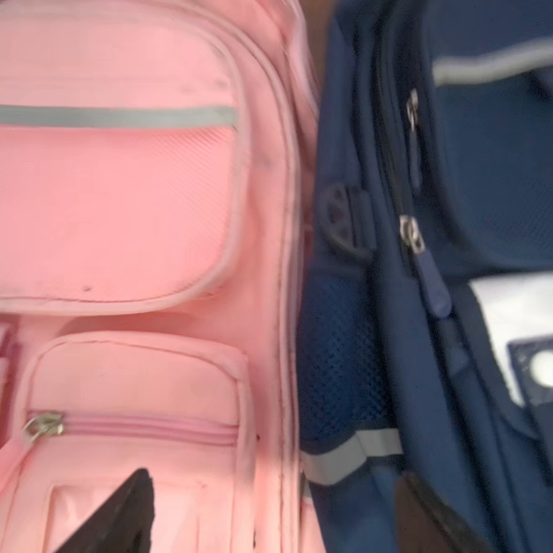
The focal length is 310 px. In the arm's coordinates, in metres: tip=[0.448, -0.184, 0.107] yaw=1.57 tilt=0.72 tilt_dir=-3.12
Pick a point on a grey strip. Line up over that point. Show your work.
Grey strip: at (460, 67)
Spot straight below the gripper: (272, 421)
Offset right in the picture ≈ 0.104 m
Offset up in the picture ≈ 0.172 m
Picture right, in the arm's axes = (cos(yaw), sin(yaw)) = (cos(1.57), sin(1.57)) = (0.001, 1.000)
Picture up, in the arm's axes = (-sin(yaw), cos(yaw)) = (-1.000, 0.001)
Move = offset right × picture right + offset up × picture up = 0.104 × (0.001, 1.000) + 0.172 × (-1.000, 0.001) = (-0.172, 0.104) m
New position = tip + move = (0.448, -0.184) + (-0.172, 0.104) = (0.276, -0.080) m
Distance to move = √((-0.172)² + 0.104²) = 0.201 m
Lined up before the move (within 0.02 m)? 0.201 ≥ 0.02, so no
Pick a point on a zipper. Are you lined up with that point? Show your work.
Zipper: at (48, 423)
Spot straight below the gripper: (272, 421)
Offset right in the picture ≈ -0.107 m
Offset up in the picture ≈ 0.001 m
Picture right, in the arm's axes = (cos(yaw), sin(yaw)) = (cos(1.57), sin(1.57)) = (0.001, 1.000)
Picture up, in the arm's axes = (-sin(yaw), cos(yaw)) = (-1.000, 0.001)
Move = offset right × picture right + offset up × picture up = -0.107 × (0.001, 1.000) + 0.001 × (-1.000, 0.001) = (-0.001, -0.107) m
New position = tip + move = (0.448, -0.184) + (-0.001, -0.107) = (0.447, -0.291) m
Distance to move = √((-0.001)² + (-0.107)²) = 0.107 m
Lined up (within 0.02 m)? 0.107 ≥ 0.02, so no
